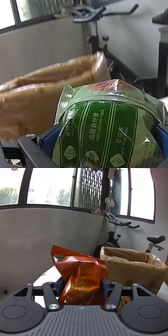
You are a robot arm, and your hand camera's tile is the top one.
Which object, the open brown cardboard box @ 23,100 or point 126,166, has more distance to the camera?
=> the open brown cardboard box @ 23,100
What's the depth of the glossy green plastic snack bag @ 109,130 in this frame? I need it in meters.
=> 0.102 m
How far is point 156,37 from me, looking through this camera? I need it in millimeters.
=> 1301 mm
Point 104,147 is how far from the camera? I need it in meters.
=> 0.100 m
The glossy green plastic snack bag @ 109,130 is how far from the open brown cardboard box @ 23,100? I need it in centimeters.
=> 25.6 cm
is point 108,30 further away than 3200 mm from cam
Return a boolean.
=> false
